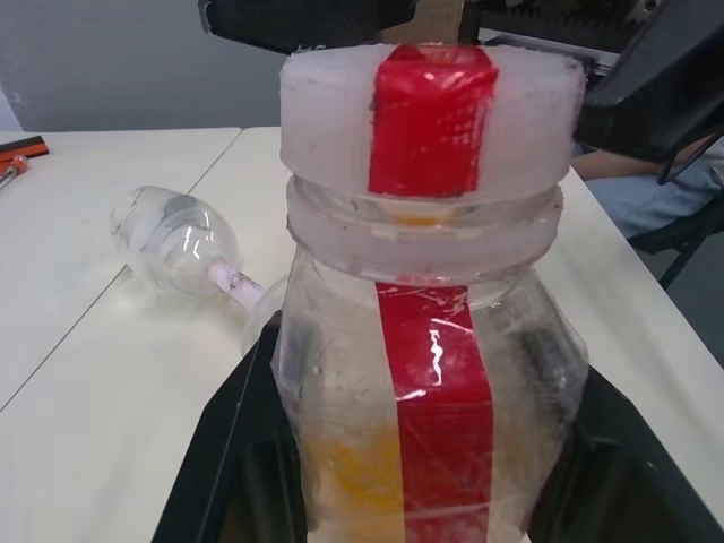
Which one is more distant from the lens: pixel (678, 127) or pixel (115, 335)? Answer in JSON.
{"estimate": "pixel (115, 335)"}
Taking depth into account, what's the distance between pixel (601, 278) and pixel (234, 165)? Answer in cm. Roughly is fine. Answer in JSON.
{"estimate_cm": 40}
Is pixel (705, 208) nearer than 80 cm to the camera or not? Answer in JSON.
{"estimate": false}
